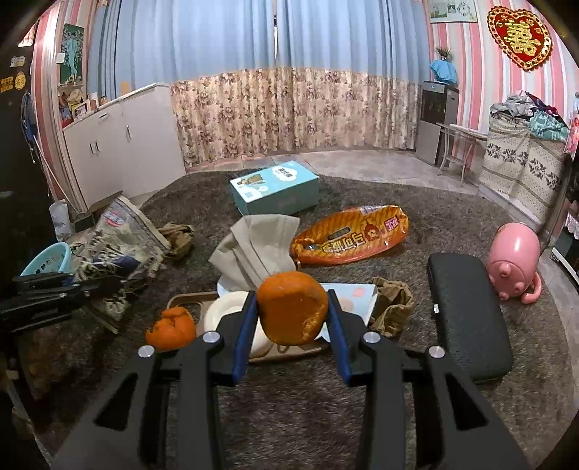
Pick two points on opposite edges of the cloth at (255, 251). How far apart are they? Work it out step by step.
True size ≈ 7.1 cm
Opposite edges: (216, 248), (288, 255)
Size in pixels = √((288 - 216)² + (255 - 248)²) = 72 px
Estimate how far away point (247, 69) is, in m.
1.650
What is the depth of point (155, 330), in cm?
14.2
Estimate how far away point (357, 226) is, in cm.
25.9
